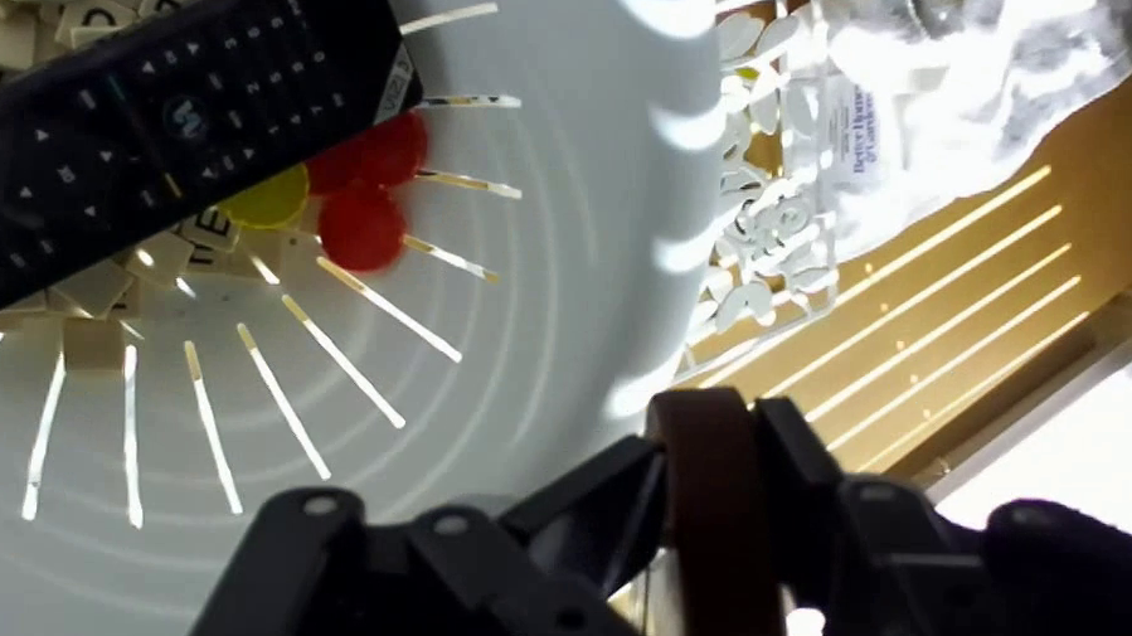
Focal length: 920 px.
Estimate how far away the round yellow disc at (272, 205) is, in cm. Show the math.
Actual size ≈ 2.5 cm
Endpoints: (237, 224), (308, 188)
Size in the image = √((308 − 237)² + (224 − 188)²) = 80 px
Distance from the camera = focal length × actual size ÷ size in the image = 920 × 2.5 ÷ 80 = 28.8 cm
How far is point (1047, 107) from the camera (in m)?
0.448
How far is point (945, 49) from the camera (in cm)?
40.8
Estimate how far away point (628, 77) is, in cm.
22.3
